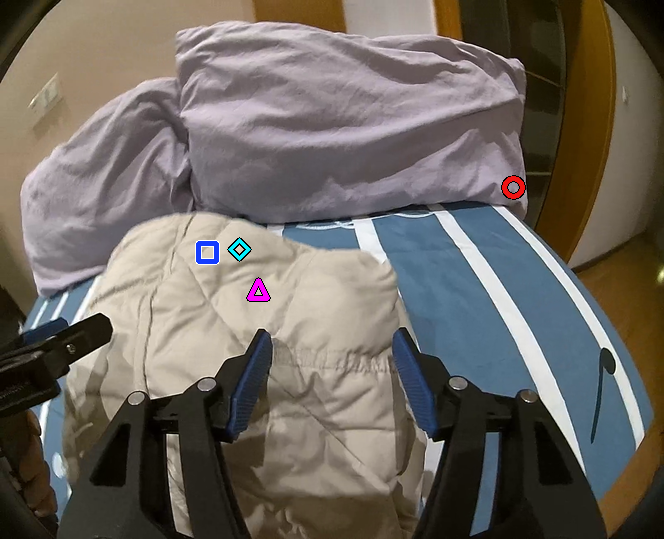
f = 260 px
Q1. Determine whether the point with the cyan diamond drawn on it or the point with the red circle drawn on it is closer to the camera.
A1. point with the cyan diamond drawn on it

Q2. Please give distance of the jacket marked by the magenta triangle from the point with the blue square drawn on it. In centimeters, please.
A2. 5.1

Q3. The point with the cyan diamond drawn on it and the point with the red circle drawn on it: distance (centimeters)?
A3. 48.3

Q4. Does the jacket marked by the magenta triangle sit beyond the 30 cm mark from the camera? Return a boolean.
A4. False

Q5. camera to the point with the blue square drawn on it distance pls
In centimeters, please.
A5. 16.2

